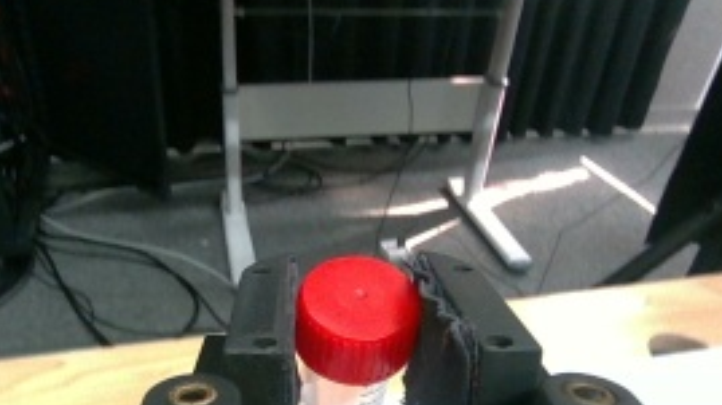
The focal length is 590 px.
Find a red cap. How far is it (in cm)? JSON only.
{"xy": [358, 299], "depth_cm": 8.6}
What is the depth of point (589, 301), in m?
0.47
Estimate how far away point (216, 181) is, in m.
1.95
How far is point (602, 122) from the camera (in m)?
2.32
